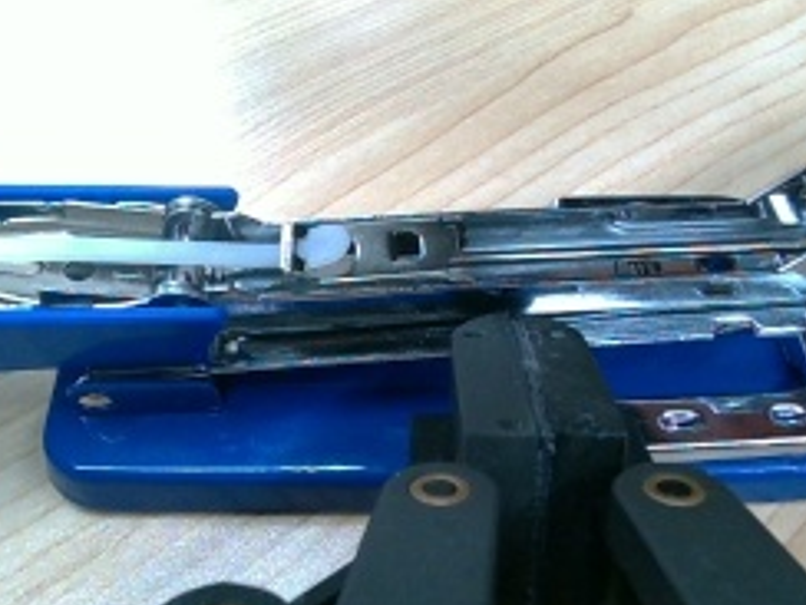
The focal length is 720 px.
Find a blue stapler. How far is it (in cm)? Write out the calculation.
Pixel: (236, 332)
Opposite edges: (325, 220), (330, 508)
Apparent span = sqrt((330 - 325)**2 + (508 - 220)**2) = 288 px
Actual span ~ 4.3 cm
Distance = focal length * actual span / apparent span = 720 * 4.3 / 288 = 10.8 cm
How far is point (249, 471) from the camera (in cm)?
10.5
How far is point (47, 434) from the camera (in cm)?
10.6
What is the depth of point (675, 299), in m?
0.109
